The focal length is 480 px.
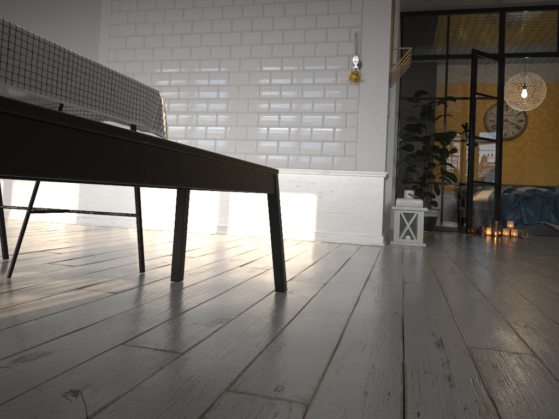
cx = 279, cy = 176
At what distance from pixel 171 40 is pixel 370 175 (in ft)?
7.20

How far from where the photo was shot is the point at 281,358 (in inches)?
41.9

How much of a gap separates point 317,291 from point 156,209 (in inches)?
112

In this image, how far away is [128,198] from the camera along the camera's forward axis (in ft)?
14.7

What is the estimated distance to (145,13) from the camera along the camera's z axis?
451 centimetres

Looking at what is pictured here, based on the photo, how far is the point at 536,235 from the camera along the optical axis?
6584mm

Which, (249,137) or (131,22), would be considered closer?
(249,137)

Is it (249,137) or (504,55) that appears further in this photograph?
(504,55)

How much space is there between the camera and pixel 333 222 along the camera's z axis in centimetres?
400

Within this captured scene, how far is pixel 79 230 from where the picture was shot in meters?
3.94

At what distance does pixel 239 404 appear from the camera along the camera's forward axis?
32.4 inches

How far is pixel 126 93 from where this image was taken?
1.82m

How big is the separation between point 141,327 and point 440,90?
6057 mm

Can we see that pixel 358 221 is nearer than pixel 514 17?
Yes

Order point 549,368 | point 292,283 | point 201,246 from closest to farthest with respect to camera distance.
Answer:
point 549,368
point 292,283
point 201,246

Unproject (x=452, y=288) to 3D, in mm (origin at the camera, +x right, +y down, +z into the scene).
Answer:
(748, 483, 2086)

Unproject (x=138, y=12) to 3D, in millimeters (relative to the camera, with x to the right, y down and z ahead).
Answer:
(-1319, -1537, 4533)

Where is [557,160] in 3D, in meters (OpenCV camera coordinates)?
(4.90, -0.28, 8.53)

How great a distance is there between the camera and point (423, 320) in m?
1.48

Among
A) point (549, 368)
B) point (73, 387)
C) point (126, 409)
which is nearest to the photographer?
point (126, 409)

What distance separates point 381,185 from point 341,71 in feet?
3.30

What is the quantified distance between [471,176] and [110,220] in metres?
4.22

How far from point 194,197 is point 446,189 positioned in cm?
366
